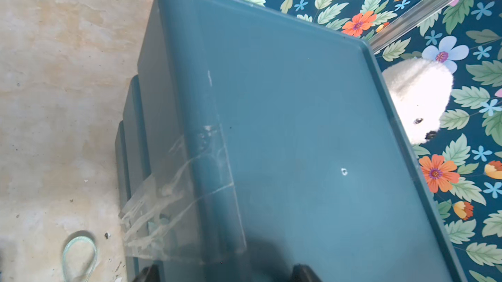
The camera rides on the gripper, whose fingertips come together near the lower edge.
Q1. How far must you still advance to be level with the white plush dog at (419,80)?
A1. 290 mm

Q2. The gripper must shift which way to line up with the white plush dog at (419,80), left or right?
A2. right

